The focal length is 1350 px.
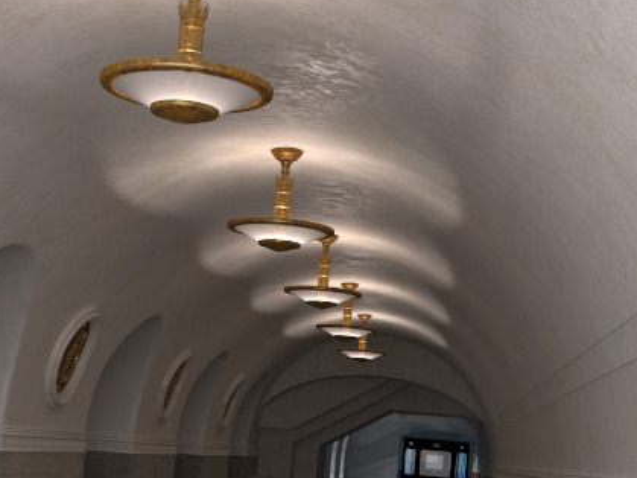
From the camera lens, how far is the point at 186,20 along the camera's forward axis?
25.7 feet

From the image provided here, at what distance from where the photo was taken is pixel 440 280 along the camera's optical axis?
1815 centimetres

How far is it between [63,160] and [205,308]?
8.91 metres

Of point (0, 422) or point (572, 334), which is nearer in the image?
point (572, 334)

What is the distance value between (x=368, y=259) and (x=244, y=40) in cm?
998

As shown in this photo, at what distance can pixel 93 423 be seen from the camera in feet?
63.0

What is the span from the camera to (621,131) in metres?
6.52

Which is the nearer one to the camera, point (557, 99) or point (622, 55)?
point (622, 55)

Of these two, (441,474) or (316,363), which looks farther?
(441,474)

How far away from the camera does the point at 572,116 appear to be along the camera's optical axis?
7173 mm

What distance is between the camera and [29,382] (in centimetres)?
1388

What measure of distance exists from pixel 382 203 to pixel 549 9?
824 centimetres

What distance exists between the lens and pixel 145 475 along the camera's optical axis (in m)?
20.0

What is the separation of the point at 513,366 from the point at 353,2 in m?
10.6

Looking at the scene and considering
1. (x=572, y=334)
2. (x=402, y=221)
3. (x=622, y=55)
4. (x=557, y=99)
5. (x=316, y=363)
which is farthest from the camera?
(x=316, y=363)

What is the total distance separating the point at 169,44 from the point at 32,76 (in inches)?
38.3

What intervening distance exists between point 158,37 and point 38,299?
4.68 metres

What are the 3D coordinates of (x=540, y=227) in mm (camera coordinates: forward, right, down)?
(10049, 1624, -78)

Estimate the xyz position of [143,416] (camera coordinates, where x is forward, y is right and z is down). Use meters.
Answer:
(19.58, -2.57, 2.60)

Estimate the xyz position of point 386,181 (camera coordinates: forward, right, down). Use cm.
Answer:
(1317, 66, -55)

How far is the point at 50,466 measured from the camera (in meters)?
15.0

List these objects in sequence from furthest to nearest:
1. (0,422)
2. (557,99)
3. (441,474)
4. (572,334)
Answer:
(441,474), (0,422), (572,334), (557,99)

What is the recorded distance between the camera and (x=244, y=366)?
86.5 feet
